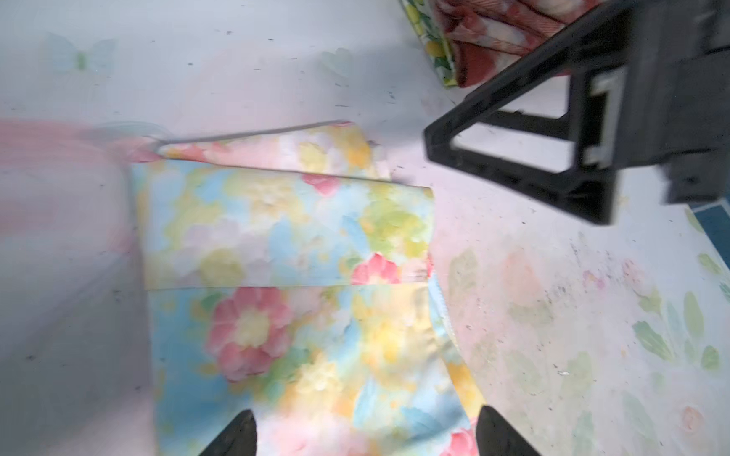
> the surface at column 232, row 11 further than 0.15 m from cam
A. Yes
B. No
A
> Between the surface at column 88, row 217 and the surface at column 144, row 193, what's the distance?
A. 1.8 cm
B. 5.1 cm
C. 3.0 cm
B
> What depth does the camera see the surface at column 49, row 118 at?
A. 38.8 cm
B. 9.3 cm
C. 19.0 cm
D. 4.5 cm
C
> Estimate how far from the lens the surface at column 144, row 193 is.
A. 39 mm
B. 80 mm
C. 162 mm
C
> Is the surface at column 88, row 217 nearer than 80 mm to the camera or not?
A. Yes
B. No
B
